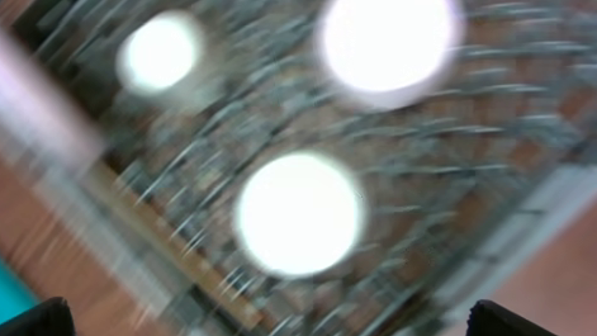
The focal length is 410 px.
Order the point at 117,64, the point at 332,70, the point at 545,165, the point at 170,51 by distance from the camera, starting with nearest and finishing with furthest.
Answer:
the point at 170,51
the point at 332,70
the point at 545,165
the point at 117,64

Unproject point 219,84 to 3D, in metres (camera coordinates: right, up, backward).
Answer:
(-0.080, 0.085, -0.413)

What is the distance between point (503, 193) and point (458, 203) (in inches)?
1.65

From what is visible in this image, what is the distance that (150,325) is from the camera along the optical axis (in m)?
0.441

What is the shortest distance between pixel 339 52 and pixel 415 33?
61 mm

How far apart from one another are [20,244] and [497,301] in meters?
0.525

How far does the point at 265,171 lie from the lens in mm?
340

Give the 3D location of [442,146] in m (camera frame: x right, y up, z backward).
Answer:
(0.139, 0.021, -0.409)

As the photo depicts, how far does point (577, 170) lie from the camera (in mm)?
346

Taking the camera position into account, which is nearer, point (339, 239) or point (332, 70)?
point (339, 239)

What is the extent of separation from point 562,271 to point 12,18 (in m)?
0.593

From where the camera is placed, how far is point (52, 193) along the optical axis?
1.491ft

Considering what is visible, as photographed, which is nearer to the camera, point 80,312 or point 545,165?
point 545,165

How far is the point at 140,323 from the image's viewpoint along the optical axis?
442mm

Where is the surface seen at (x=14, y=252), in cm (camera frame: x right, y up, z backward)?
(-33.5, -10.0, -45.8)

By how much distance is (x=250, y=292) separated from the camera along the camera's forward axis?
42.0 cm

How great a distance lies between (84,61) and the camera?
43.4cm

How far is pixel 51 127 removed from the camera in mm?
331

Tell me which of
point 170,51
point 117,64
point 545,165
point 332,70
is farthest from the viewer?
point 117,64

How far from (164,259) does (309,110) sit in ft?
0.674

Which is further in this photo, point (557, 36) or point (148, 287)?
point (148, 287)

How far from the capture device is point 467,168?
407 mm

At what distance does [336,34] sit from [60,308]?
30.0 centimetres
